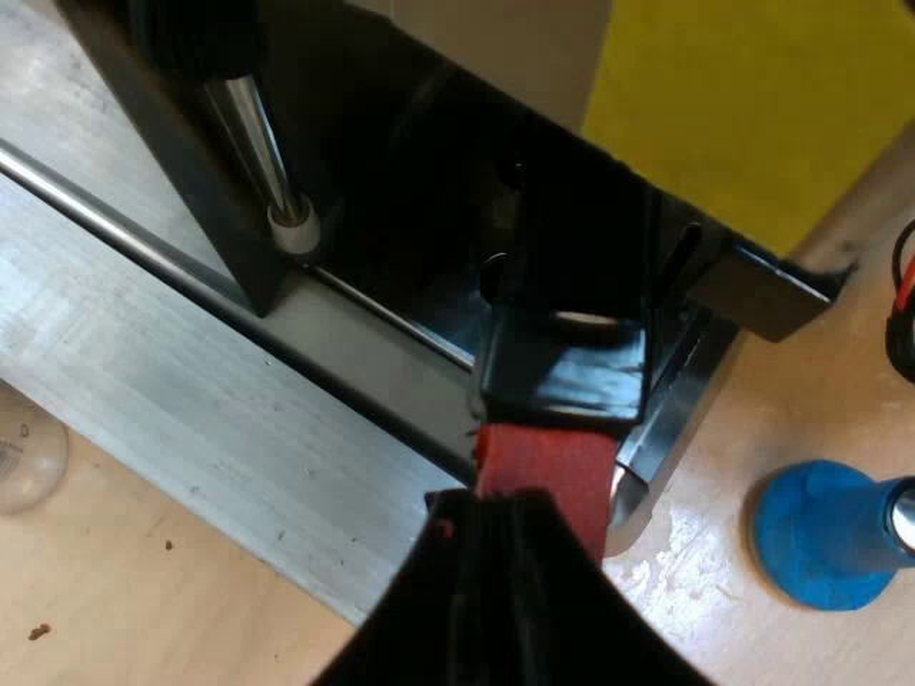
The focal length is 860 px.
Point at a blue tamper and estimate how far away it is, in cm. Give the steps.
Position in the image: (814, 536)
Opposite edges: (832, 462), (832, 610)
Span in the image = 610 - 462 = 148 px
Actual span: about 4.9 cm
Distance = focal length * actual span / span in the image = 860 * 4.9 / 148 = 28.5 cm
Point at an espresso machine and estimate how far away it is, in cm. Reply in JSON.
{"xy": [745, 115], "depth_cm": 7.5}
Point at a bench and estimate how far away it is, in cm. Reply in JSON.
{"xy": [715, 615], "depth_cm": 29.7}
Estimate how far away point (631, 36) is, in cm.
7.5
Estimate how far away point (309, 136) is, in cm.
22.3
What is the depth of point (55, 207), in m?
0.269
